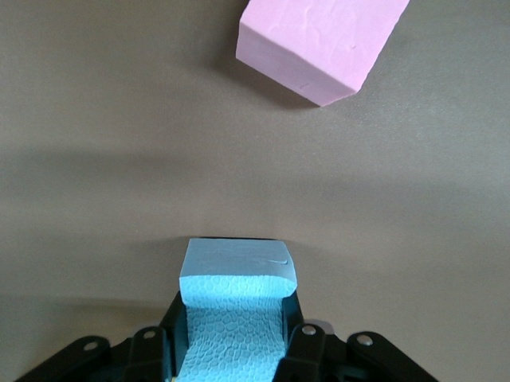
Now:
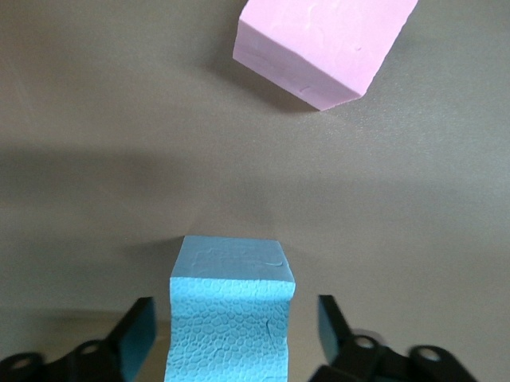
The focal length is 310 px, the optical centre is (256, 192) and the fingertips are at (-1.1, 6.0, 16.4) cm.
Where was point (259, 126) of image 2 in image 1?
[262, 123]
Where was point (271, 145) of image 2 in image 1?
[273, 140]
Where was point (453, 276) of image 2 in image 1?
[453, 266]
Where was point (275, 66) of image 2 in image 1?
[275, 65]
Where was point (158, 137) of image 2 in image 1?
[165, 134]
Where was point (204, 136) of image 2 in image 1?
[209, 132]
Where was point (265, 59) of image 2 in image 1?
[266, 58]
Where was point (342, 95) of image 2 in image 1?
[338, 92]
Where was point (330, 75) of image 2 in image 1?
[327, 73]
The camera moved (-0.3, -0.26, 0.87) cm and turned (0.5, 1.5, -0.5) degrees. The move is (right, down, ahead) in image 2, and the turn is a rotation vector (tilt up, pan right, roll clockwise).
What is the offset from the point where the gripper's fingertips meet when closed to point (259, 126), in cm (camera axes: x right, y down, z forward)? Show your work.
Same point in image 1: (262, 123)
Lens distortion: small
Corrected for the turn = (262, 123) rotated by (-0.5, -1.5, 0.5) degrees = (254, 126)
Shift in x = 254 - 259 = -5 px, too small to triangulate
Depth ≈ 18.8 cm
Right of the camera = (x - centre x) * depth / focal length = (259 - 256) * 18.8 / 310 = 0.2 cm
Down from the camera = (y - centre y) * depth / focal length = (126 - 192) * 18.8 / 310 = -4.0 cm
Offset = (right, down, depth) - fingertips = (0.2, -4.0, 18.8) - (-1.1, 6.0, 16.4) = (1.3, -10.0, 2.4) cm
Between the fingers? no
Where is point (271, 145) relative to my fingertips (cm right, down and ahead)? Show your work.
Same point in image 1: (273, 140)
Lens distortion: small
Corrected for the turn = (273, 140) rotated by (-0.5, -1.5, 0.5) degrees = (265, 143)
Shift in x = 265 - 271 = -6 px, too small to triangulate
Depth ≈ 19.1 cm
Right of the camera = (x - centre x) * depth / focal length = (271 - 256) * 19.1 / 310 = 0.9 cm
Down from the camera = (y - centre y) * depth / focal length = (145 - 192) * 19.1 / 310 = -2.9 cm
Offset = (right, down, depth) - fingertips = (0.9, -2.9, 19.1) - (-1.1, 6.0, 16.4) = (2.0, -8.9, 2.7) cm
Between the fingers? no
